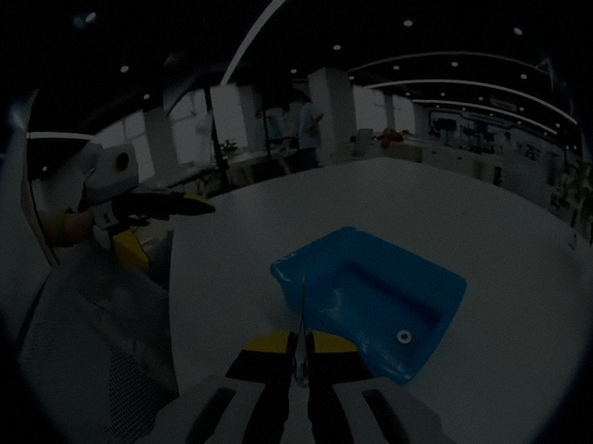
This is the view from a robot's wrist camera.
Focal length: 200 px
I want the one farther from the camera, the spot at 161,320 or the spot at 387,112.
the spot at 387,112
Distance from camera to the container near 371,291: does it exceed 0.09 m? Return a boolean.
true
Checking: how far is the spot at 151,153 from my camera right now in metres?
2.86 m
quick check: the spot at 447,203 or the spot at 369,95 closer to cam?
the spot at 447,203
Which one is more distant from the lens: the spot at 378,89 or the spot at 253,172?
the spot at 378,89
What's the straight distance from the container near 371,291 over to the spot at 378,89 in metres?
5.90 m
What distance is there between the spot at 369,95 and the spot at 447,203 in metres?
5.23 m
